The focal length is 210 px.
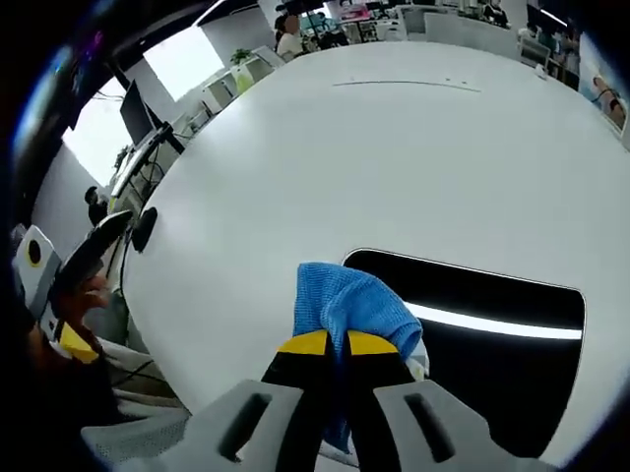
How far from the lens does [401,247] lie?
15.2 centimetres

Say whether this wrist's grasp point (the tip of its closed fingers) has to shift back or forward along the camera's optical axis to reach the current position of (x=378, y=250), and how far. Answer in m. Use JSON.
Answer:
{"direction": "forward", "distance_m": 0.027}

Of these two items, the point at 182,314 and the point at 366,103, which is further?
the point at 366,103

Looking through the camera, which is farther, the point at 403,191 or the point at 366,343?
the point at 403,191

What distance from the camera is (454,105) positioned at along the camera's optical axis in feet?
0.715

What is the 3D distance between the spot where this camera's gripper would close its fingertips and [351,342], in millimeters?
36

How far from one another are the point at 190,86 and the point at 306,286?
4.979 metres

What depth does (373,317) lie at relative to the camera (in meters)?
0.109

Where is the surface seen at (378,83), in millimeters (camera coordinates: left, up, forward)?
(-101, 301, 305)

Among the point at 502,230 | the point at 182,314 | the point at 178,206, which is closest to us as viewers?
the point at 502,230

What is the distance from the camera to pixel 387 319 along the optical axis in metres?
0.107

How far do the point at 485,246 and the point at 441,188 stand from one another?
0.220 ft

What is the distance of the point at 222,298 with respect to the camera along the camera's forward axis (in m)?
0.184

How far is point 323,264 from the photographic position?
128 millimetres

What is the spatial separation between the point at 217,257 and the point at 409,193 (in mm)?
212

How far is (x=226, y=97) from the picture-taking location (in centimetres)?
320.6

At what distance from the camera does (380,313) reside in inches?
4.31

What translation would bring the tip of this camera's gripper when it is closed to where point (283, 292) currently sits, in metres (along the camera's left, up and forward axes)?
(0.046, 0.011, 0.039)

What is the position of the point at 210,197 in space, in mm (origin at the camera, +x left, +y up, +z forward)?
(178, 65, 280)

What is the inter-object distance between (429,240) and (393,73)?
0.403m

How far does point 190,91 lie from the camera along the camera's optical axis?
9.103ft

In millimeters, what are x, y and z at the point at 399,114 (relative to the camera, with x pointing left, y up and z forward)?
(-101, 172, 235)

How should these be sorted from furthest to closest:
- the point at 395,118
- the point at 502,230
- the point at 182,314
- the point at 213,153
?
the point at 213,153 → the point at 395,118 → the point at 182,314 → the point at 502,230

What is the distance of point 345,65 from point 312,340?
2.082 feet

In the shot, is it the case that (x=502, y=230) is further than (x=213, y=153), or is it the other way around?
(x=213, y=153)

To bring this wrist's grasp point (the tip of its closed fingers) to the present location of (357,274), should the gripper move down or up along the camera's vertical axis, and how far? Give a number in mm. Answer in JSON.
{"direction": "up", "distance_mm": 35}

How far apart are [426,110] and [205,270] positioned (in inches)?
14.08
